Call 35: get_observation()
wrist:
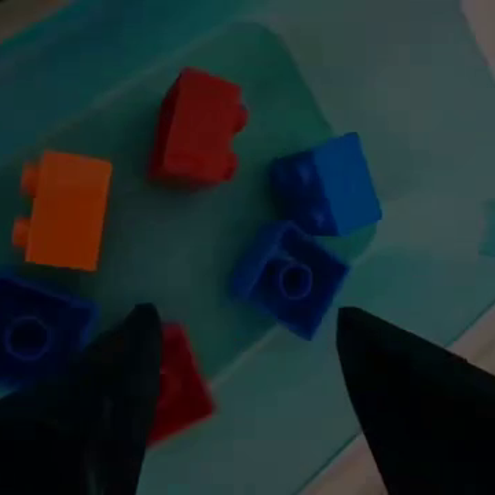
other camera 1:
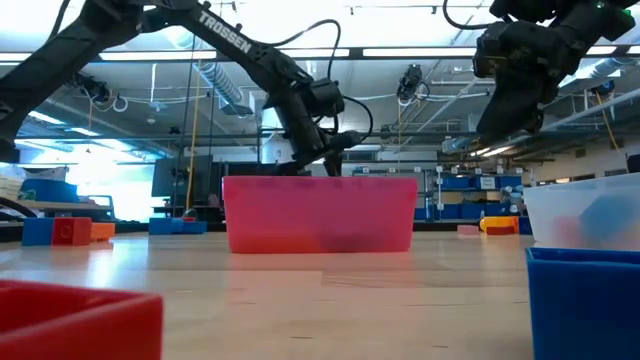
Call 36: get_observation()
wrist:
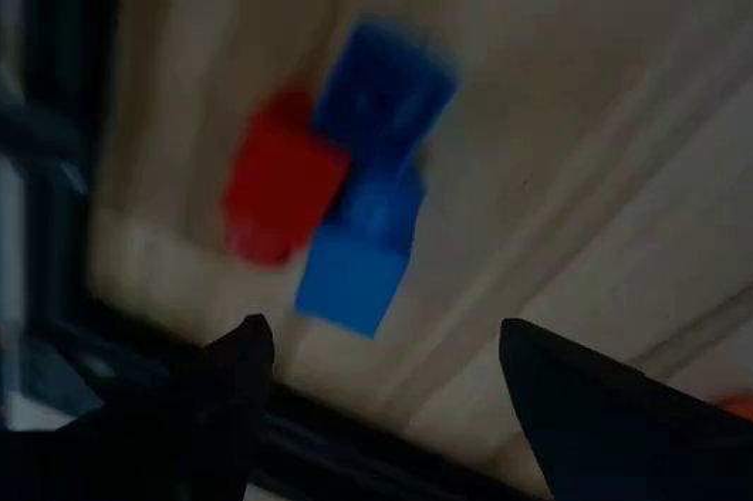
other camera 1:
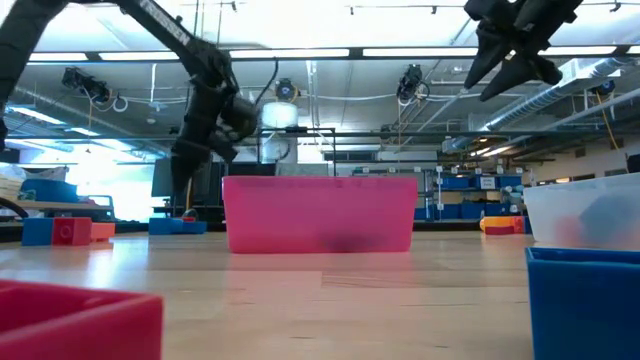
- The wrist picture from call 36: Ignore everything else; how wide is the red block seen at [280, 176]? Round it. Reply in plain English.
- About 3 centimetres.
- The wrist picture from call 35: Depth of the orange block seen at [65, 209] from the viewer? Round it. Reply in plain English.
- About 12 centimetres.
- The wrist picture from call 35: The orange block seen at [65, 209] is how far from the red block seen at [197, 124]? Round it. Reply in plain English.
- They're about 5 centimetres apart.
